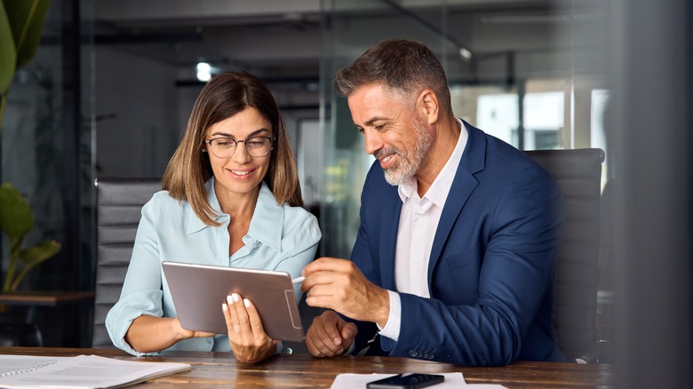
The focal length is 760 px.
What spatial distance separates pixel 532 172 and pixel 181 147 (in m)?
0.91

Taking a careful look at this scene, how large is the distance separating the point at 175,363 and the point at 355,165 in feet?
10.9

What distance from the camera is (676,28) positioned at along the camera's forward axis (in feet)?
1.42

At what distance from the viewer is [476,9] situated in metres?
4.78

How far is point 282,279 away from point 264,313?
0.56 ft

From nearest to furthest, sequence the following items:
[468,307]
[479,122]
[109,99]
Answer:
1. [468,307]
2. [479,122]
3. [109,99]

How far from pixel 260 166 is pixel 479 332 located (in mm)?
803

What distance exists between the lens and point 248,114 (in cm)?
196

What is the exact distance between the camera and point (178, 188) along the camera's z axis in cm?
201

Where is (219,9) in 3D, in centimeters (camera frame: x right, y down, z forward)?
(-124, -182, 741)

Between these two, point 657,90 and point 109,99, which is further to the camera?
point 109,99

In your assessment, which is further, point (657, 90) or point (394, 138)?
point (394, 138)

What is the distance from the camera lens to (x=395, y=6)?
4812 mm

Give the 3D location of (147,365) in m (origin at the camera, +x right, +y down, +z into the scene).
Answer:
(-0.39, 0.34, 1.49)

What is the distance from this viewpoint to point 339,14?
4801 millimetres

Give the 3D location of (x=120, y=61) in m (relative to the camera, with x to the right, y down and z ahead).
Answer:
(-2.99, -1.75, 9.98)

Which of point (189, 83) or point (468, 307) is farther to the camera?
point (189, 83)

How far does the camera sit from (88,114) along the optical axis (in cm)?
513

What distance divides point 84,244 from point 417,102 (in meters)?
3.82

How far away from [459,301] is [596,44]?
1371 mm

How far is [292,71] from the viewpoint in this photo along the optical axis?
1166cm

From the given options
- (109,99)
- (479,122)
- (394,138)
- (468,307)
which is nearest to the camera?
(468,307)

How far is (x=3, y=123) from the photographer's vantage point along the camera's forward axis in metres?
4.94
